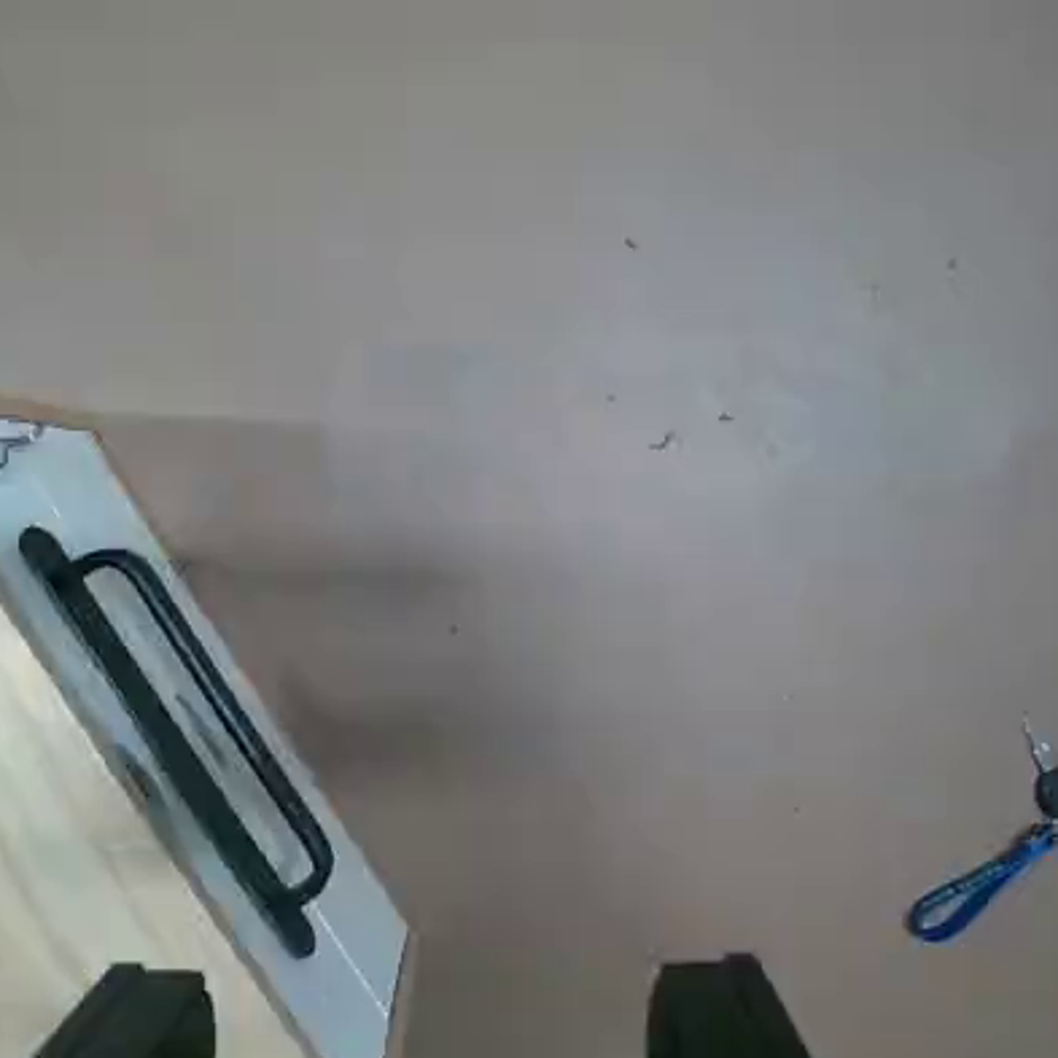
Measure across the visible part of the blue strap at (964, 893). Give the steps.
True size: about 9.7 cm
Opposite edges: (917, 935), (1044, 824)
Size in pixels = sqrt((1044 - 917)^2 + (935 - 824)^2) = 169 px
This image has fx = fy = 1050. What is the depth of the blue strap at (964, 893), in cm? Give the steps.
Depth = focal length * true size / size in pixels = 1050 * 9.7 / 169 = 60.3 cm
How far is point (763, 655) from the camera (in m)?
0.58
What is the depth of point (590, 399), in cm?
55.3
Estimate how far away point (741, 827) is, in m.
0.59
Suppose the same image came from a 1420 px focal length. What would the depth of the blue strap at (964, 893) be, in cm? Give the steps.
Depth = focal length * true size / size in pixels = 1420 * 9.7 / 169 = 81.5 cm
